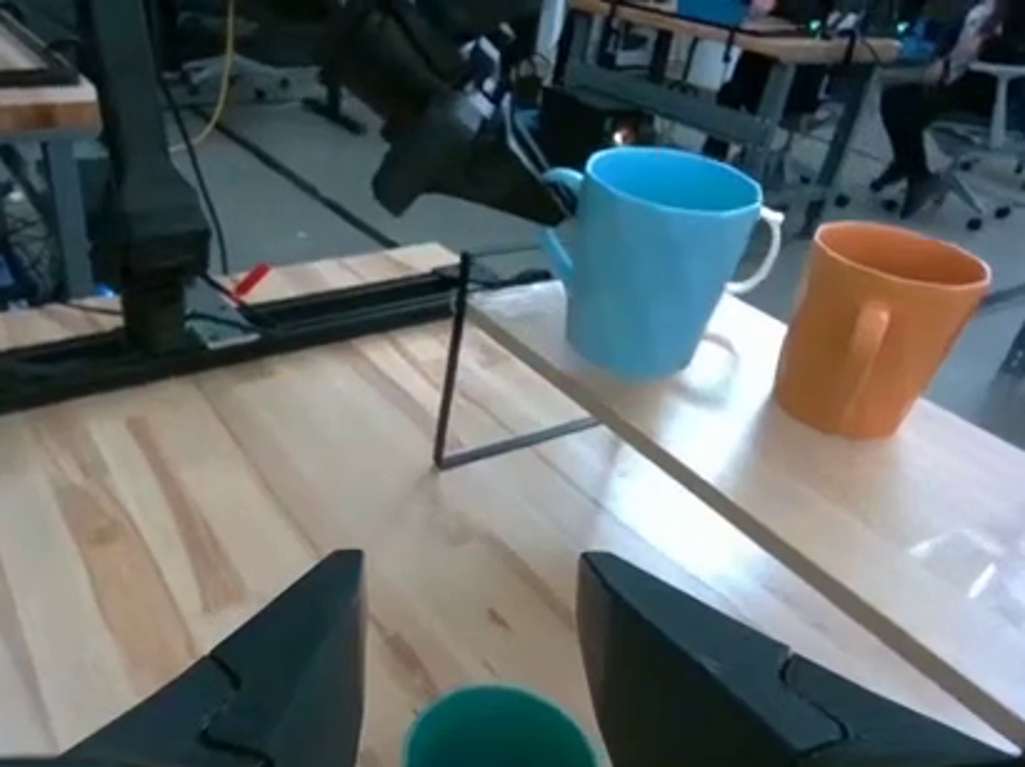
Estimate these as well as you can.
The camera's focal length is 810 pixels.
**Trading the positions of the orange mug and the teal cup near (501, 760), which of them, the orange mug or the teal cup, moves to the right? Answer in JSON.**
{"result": "the teal cup"}

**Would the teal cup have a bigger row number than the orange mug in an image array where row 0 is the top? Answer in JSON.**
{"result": "yes"}

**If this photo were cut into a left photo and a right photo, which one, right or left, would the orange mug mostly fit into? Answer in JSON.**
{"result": "right"}

